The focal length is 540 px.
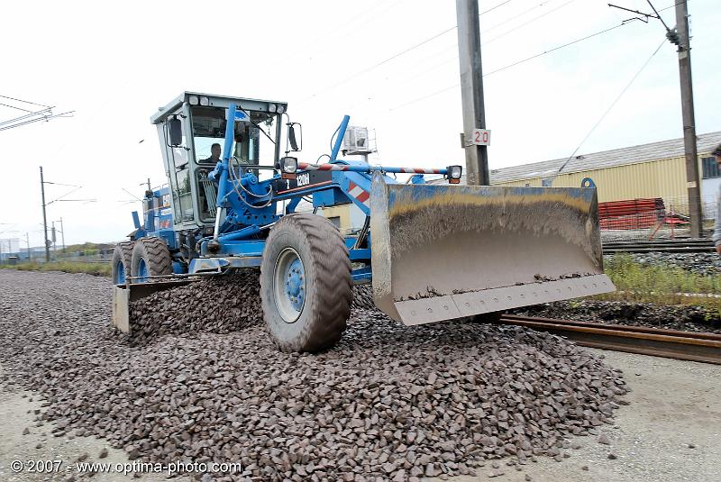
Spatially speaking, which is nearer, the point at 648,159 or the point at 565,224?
the point at 565,224

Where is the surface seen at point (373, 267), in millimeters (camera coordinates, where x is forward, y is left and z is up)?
(3957, -96, -193)

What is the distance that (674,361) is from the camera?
4.49m

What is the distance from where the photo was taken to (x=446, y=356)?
12.4ft

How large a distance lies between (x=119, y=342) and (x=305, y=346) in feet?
8.95

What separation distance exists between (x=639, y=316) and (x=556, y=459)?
3615 millimetres

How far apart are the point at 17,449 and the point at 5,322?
562 centimetres

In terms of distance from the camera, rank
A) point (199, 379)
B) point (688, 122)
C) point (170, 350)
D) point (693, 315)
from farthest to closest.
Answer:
point (688, 122) → point (693, 315) → point (170, 350) → point (199, 379)

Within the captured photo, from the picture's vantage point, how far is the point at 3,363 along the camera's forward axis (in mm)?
5777

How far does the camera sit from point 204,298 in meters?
6.05

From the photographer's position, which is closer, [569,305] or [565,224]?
[565,224]

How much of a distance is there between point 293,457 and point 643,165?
26671 millimetres

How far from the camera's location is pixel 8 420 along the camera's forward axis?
13.2ft

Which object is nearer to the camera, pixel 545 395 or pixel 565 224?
pixel 545 395

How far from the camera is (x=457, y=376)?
347 cm

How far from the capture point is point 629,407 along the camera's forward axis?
3.65 meters

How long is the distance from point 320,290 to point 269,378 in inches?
29.9

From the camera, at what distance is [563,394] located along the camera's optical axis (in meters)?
3.56

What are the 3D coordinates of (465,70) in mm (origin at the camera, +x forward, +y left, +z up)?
(8148, -1596, 2589)

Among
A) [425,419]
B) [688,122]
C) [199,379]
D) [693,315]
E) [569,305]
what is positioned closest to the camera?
[425,419]

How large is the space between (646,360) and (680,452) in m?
1.76

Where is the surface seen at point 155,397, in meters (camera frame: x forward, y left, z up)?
(3.66, 1.40, -1.07)

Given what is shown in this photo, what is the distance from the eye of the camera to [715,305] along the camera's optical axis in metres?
5.49
